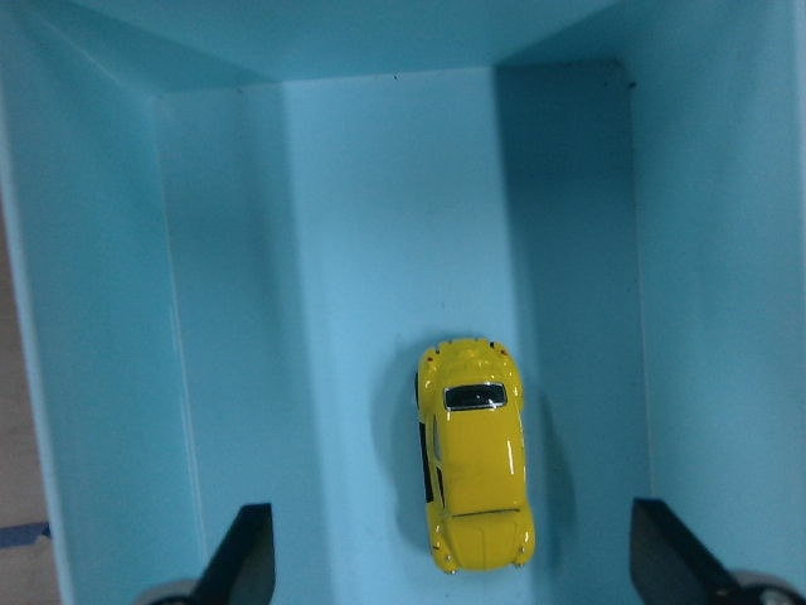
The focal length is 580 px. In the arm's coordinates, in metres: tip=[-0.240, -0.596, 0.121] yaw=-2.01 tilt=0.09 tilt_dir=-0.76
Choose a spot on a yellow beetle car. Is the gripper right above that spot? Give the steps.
Yellow beetle car: at (469, 396)
Spot straight below the gripper: (429, 441)
Error right in the picture: about 0.016 m
Error up in the picture: about 0.020 m
Picture right, in the arm's axes = (cos(yaw), sin(yaw)) = (cos(-2.01), sin(-2.01)) = (-0.425, -0.905)
Picture up, in the arm's axes = (-sin(yaw), cos(yaw)) = (0.905, -0.425)
Move = error right * picture right + error up * picture up = 0.016 * (-0.425, -0.905) + 0.020 * (0.905, -0.425) = (0.011, -0.023) m
Target = tip + move = (-0.240, -0.596) + (0.011, -0.023) = (-0.229, -0.619) m
Distance to move = sqrt(0.011^2 + (-0.023)^2) = 0.025 m
Lined up (within 0.02 m)? 0.025 >= 0.02, so no
